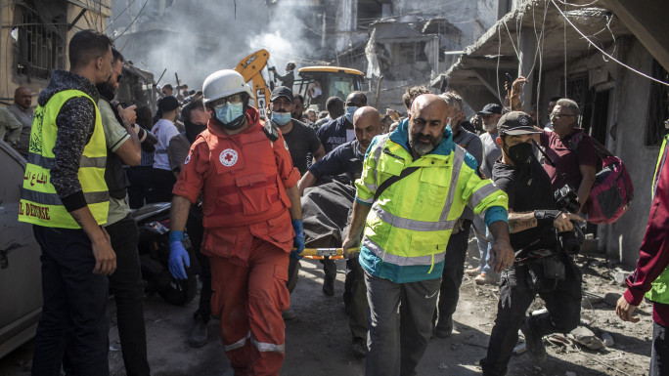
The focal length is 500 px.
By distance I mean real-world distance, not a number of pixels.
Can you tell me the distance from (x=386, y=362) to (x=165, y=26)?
1791 inches

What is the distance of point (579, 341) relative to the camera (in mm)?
4387

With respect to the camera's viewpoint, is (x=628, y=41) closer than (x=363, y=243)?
No

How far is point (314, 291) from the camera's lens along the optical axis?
5758 millimetres

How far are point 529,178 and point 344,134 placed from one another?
9.34 ft

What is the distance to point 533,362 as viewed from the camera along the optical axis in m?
4.09

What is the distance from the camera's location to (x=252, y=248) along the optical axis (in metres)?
3.31

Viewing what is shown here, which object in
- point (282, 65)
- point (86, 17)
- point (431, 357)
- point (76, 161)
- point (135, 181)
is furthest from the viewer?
point (282, 65)

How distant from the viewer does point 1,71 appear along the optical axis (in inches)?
392

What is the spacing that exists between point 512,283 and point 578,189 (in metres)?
1.61

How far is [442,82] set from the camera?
1229 centimetres

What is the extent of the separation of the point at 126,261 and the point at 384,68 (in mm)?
32461

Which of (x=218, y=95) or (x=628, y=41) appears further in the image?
(x=628, y=41)

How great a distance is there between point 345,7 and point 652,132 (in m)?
38.3

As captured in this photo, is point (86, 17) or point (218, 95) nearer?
point (218, 95)

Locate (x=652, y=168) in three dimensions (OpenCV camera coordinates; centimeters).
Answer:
(404, -25, 638)

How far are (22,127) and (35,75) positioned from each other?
3939mm

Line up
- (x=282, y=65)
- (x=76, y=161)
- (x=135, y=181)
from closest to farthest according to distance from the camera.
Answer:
(x=76, y=161) → (x=135, y=181) → (x=282, y=65)

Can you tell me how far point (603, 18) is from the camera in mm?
6082

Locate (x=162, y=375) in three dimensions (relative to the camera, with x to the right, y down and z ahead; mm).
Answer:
(-1289, 1410, 3770)

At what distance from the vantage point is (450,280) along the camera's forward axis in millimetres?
4430

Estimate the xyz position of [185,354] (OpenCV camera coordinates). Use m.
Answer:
(-1.23, 1.37, 4.14)

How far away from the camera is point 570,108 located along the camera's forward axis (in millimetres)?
4719
